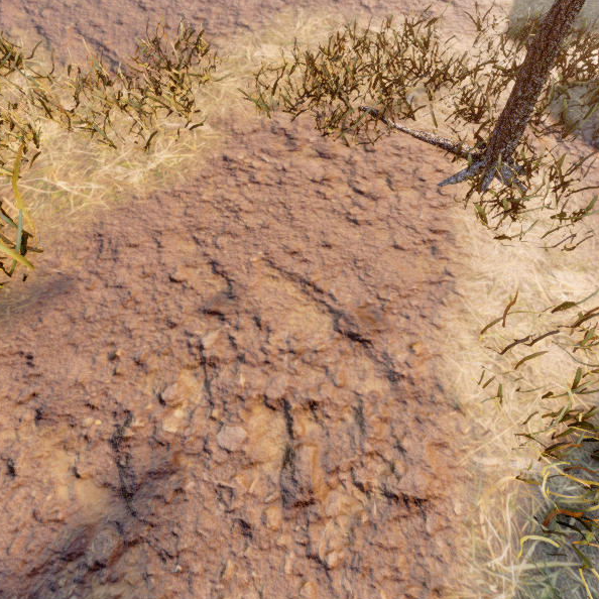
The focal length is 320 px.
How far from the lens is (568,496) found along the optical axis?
86.8 inches

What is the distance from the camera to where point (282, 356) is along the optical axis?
2.75 m

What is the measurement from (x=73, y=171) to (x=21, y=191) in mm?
590

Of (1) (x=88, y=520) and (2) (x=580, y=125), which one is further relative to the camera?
(2) (x=580, y=125)

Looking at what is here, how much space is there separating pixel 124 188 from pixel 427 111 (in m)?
4.00

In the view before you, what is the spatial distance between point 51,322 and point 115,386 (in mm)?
945

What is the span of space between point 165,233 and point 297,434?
2428 mm

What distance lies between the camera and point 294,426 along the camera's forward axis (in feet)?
8.11

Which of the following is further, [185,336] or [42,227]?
[42,227]

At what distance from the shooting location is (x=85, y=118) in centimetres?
410

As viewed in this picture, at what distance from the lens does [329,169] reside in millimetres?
3886

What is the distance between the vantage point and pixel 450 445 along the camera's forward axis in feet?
7.94

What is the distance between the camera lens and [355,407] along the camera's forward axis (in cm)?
254

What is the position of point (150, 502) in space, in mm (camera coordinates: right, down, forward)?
(-1029, 1401, 2216)

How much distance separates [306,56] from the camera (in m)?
4.49

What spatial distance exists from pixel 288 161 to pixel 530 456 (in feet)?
12.2

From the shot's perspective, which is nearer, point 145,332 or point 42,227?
point 145,332

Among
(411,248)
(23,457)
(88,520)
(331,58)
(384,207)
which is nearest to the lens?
(88,520)

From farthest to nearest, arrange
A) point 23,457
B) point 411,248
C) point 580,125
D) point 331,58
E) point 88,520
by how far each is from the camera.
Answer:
point 331,58 > point 580,125 > point 411,248 > point 23,457 > point 88,520

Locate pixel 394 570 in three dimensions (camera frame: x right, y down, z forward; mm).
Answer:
(598, 1705, 2057)

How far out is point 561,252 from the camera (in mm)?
3300

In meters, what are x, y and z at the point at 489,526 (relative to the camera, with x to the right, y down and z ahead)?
(1.26, 1.51, 2.18)

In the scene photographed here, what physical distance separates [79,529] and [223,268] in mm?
2240
